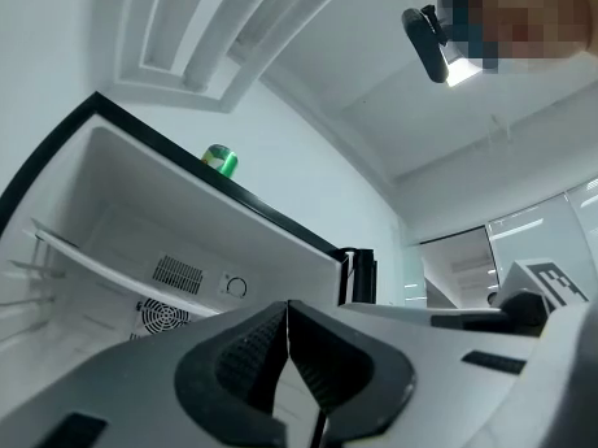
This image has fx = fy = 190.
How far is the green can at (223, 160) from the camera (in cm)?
33.5
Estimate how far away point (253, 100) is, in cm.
127.2
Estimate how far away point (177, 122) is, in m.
0.812
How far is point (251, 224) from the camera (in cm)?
23.4
